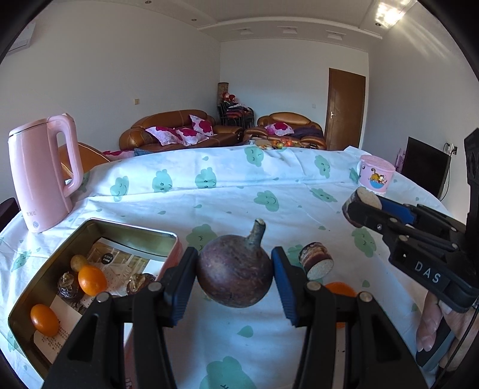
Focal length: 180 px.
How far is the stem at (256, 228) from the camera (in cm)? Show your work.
Actual span ≈ 1.6 cm
Endpoints: (252, 244), (260, 219)
Apparent span = √((260 - 252)² + (244 - 219)²) = 26 px
Distance from the camera = focal length · actual span / apparent span = 180 · 1.6 / 26 = 11.1 cm
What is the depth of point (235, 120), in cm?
364.8
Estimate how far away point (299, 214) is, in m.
0.29
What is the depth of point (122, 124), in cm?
199.8
